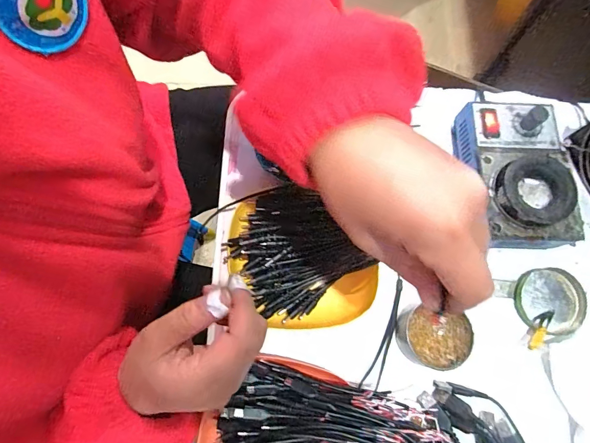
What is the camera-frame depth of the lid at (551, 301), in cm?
37.7
